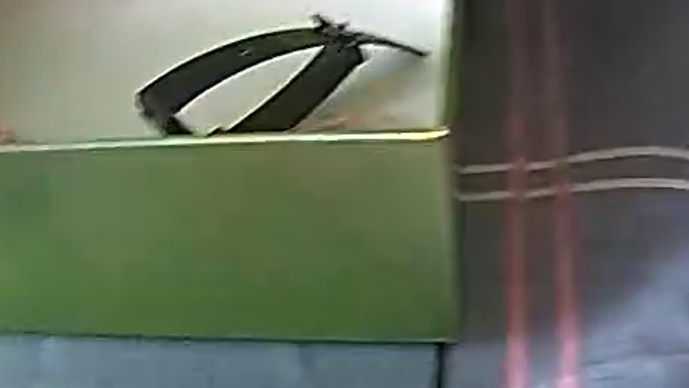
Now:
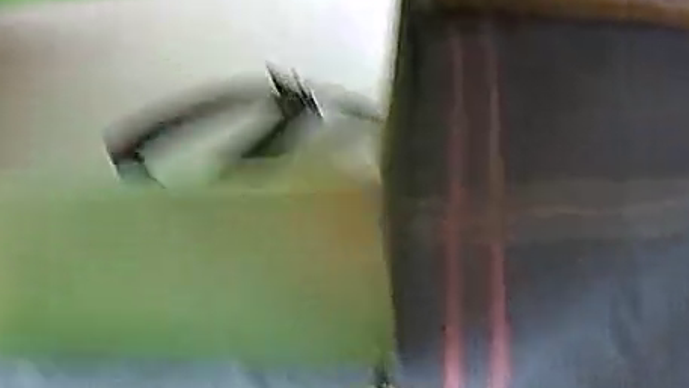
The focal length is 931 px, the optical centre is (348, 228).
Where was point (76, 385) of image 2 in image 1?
[104, 356]
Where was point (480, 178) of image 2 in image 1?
[540, 129]
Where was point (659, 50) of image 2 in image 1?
out of view
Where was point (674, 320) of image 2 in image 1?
out of view
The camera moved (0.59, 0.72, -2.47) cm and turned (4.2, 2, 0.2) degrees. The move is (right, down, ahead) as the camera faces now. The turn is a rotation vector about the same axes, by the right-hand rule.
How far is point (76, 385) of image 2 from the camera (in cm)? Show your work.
In image 1: (104, 356)
Lens distortion: too large to triangulate
Depth by eye ~ 28.3 cm
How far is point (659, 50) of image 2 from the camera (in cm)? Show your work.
In image 1: out of view, so can't triangulate
Depth by eye ~ 38.7 cm
